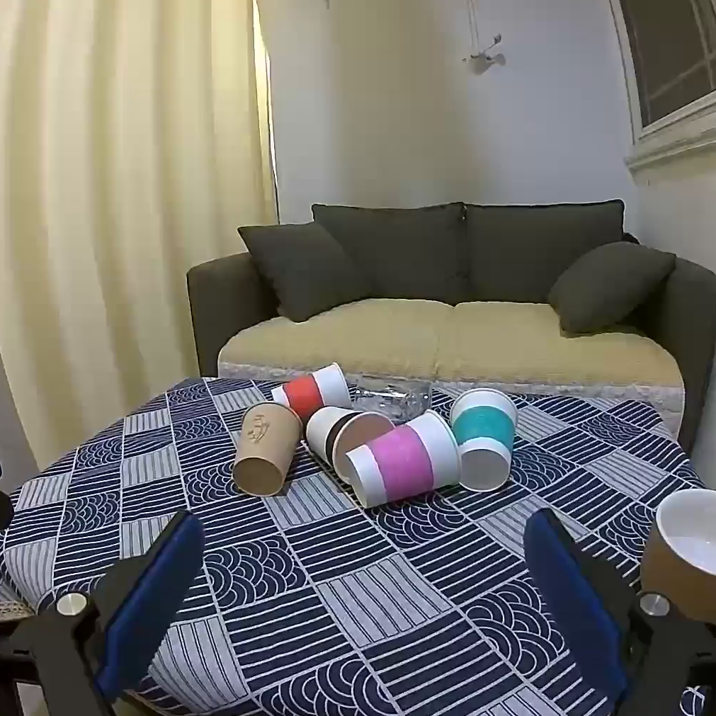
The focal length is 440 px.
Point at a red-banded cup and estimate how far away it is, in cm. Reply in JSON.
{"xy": [309, 391], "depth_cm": 53.1}
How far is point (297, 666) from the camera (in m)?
0.232
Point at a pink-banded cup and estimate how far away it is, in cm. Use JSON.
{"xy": [401, 458], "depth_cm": 37.2}
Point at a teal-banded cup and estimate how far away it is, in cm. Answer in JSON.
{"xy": [482, 437], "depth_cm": 38.7}
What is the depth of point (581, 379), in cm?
82.9
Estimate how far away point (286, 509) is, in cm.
39.5
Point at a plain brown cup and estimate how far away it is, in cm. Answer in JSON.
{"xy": [263, 450], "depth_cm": 40.4}
